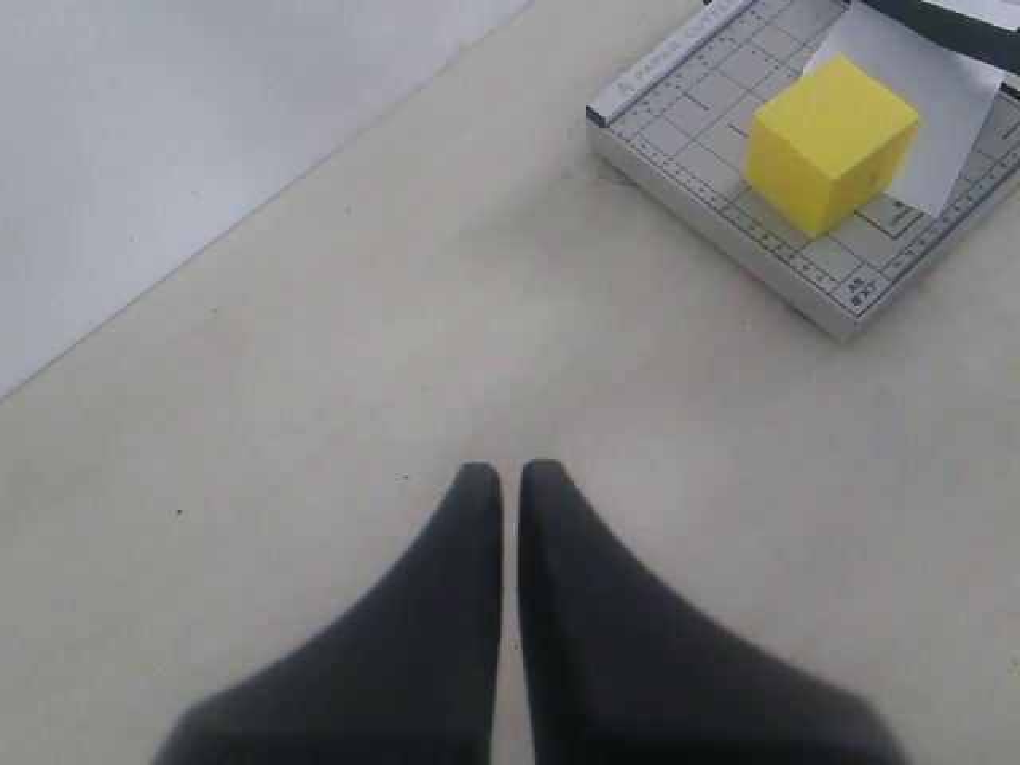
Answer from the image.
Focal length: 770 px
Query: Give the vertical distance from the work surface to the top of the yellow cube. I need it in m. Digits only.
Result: 0.098
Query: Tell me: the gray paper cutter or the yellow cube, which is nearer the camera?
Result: yellow cube
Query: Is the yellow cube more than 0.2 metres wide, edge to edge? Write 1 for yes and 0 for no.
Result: 0
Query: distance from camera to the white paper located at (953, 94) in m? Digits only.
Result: 0.474
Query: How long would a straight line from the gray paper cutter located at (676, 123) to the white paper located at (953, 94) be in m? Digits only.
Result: 0.165
